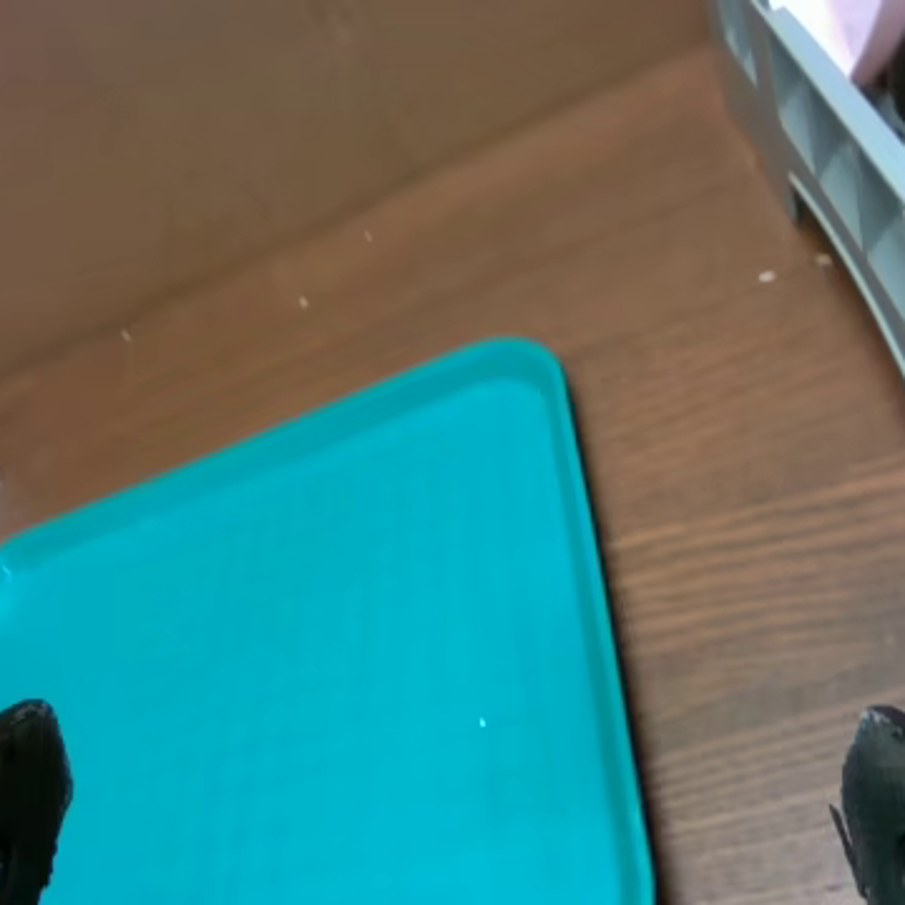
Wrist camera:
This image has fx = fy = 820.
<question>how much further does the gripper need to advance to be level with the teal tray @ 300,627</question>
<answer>About 231 millimetres.</answer>
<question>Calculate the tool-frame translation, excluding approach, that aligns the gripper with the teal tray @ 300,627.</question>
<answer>It's 71 millimetres left and 156 millimetres down in the gripper's frame.</answer>
